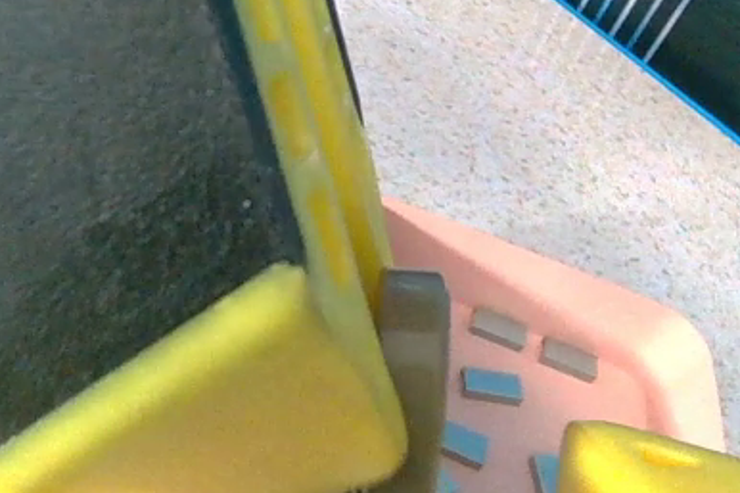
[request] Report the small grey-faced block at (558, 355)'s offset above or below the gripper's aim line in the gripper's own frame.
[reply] It's 0.156 meters down.
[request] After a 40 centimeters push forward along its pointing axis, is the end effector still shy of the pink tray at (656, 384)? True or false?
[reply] False.
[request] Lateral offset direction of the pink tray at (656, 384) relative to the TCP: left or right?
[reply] My answer: right.
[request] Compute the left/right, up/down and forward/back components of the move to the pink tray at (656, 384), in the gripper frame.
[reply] Move 0.151 meters right, 0.164 meters down and 0.200 meters forward.
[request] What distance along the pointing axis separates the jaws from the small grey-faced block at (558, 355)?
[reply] Estimated 0.212 meters.
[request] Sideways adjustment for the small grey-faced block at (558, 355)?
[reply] It comes to 0.107 meters right.
